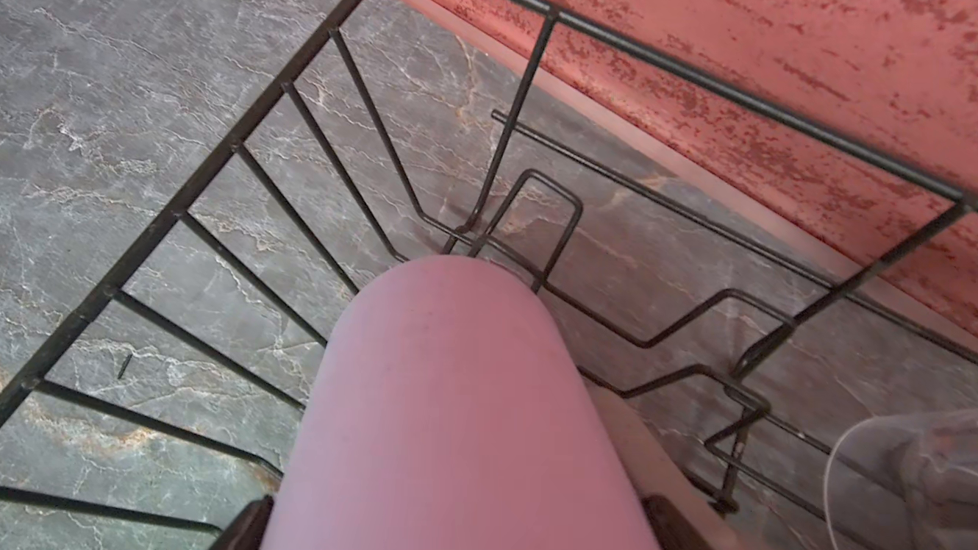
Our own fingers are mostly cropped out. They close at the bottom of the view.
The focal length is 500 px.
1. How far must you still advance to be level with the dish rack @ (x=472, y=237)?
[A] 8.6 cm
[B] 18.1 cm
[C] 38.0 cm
[B] 18.1 cm
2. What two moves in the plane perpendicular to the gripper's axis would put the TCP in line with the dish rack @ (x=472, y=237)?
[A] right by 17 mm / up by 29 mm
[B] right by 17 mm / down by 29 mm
[B] right by 17 mm / down by 29 mm
